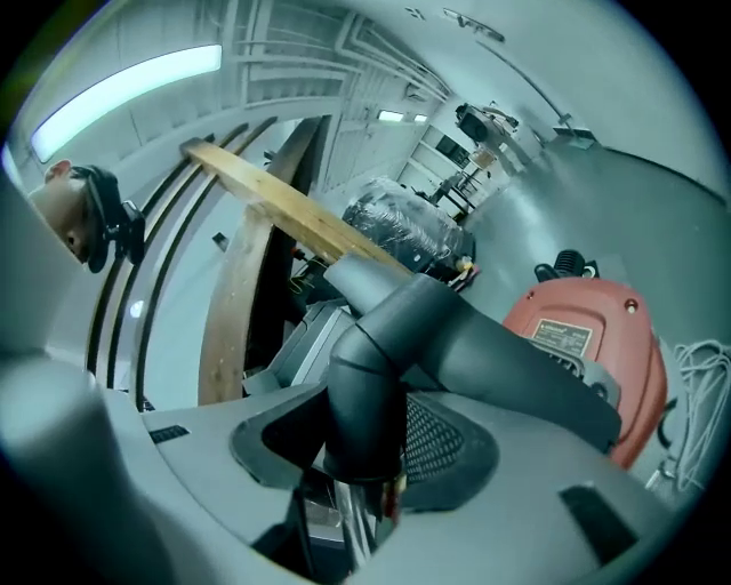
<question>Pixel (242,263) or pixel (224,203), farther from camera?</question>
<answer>pixel (224,203)</answer>
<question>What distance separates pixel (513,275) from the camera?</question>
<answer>approx. 0.736 metres</answer>
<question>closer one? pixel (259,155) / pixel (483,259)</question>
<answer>pixel (483,259)</answer>
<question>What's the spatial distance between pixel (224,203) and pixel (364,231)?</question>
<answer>approx. 2.457 metres</answer>
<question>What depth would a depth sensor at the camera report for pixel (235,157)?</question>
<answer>approx. 0.681 metres</answer>
